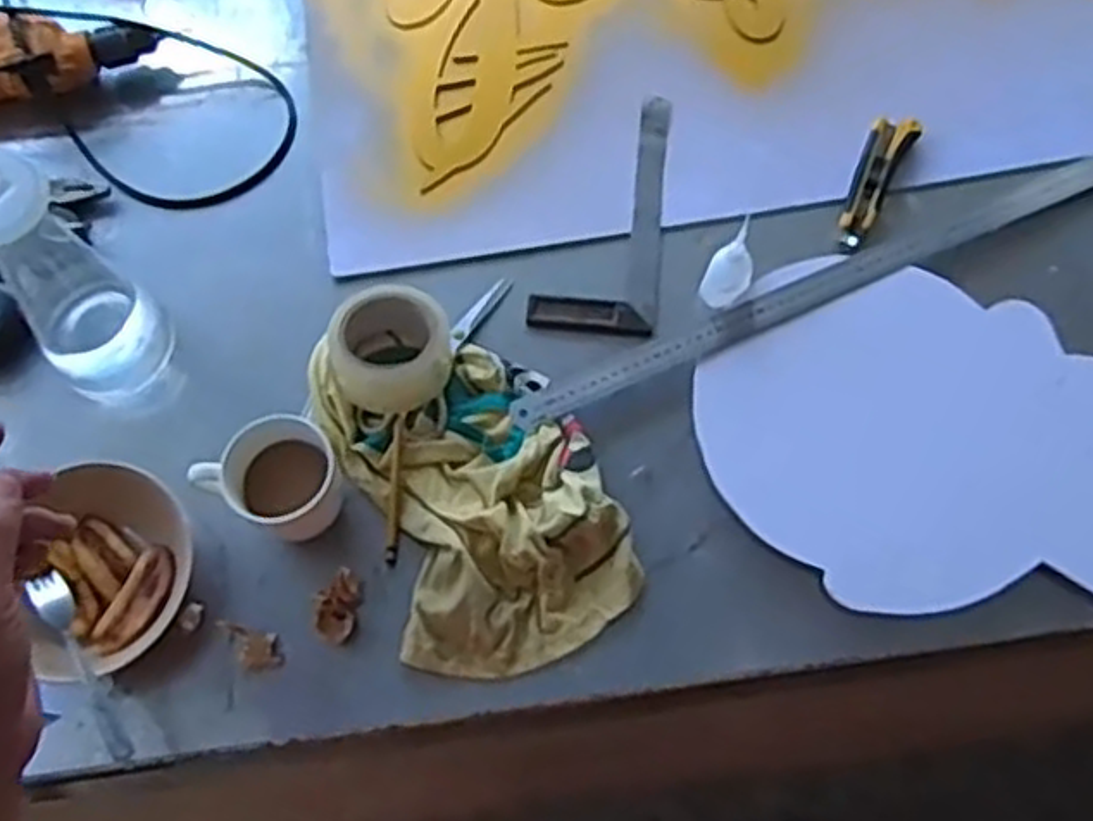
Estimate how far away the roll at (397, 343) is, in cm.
89.1
